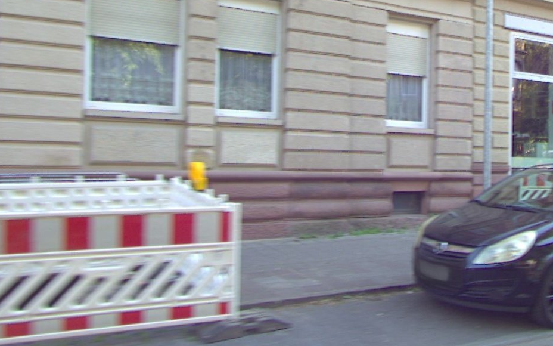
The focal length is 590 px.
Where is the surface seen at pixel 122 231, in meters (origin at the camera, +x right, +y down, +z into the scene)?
(-1.21, 0.44, 4.93)

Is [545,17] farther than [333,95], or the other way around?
[545,17]

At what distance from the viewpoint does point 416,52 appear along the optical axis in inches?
436

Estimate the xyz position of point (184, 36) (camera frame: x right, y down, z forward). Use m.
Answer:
(-1.37, -1.98, 9.04)

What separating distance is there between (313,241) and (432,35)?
4.71 meters

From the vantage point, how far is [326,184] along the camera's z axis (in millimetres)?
9962

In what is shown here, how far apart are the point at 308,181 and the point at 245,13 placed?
9.34ft

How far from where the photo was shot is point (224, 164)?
9405mm

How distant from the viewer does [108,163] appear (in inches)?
344

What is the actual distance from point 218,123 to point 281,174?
1266 mm

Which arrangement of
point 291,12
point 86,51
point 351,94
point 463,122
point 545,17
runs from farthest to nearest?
point 545,17
point 463,122
point 351,94
point 291,12
point 86,51

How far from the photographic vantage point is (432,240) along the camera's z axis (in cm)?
563

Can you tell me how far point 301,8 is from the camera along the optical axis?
976 cm

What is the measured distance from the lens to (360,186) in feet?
34.0

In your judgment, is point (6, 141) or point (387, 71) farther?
point (387, 71)

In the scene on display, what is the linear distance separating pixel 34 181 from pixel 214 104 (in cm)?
344

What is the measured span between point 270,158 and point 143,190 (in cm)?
294

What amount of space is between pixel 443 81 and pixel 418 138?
1.20 meters

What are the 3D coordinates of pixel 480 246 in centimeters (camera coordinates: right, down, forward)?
(187, 65, 522)

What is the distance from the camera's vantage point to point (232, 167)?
30.5 feet

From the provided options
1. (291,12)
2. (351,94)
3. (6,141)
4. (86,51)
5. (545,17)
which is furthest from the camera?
(545,17)

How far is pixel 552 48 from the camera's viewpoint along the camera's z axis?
12.8 metres

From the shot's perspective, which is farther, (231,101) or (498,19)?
(498,19)
